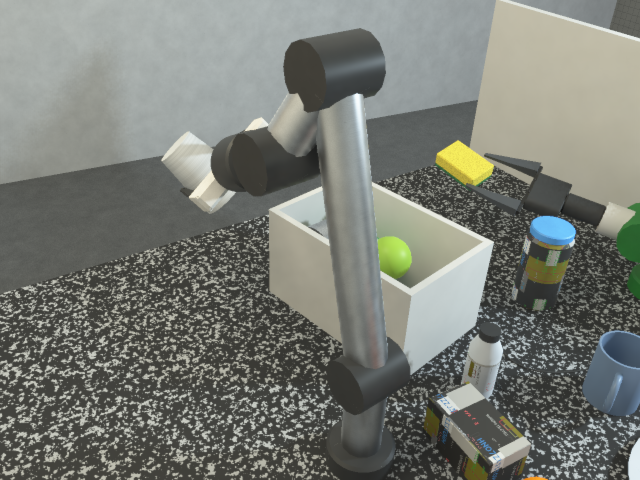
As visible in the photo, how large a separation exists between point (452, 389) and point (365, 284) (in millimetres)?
266

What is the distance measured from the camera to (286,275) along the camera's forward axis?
1.068 metres

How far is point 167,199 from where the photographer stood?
2.622 metres

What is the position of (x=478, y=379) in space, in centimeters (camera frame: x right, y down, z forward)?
(22.8, 20.1, 91.0)

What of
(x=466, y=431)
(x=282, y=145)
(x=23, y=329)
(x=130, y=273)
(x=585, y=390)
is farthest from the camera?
(x=130, y=273)

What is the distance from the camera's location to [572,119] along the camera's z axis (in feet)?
4.426

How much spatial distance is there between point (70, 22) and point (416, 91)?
1.793m

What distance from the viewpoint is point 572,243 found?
1042 mm

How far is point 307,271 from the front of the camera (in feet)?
3.338

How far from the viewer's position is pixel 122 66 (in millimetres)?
2664

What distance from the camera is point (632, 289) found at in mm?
1150

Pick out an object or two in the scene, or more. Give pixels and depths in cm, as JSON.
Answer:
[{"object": "mug", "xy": [614, 375], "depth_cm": 88.2}, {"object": "sponge", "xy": [464, 164], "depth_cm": 119.4}]

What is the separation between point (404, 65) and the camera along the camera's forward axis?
3.330 m

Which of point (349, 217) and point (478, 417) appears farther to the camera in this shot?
point (478, 417)

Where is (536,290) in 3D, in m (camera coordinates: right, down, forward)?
(0.369, 0.086, 1.079)

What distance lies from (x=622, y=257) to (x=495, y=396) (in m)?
0.505

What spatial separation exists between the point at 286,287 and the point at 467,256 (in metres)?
0.316

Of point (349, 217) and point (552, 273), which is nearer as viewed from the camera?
point (349, 217)
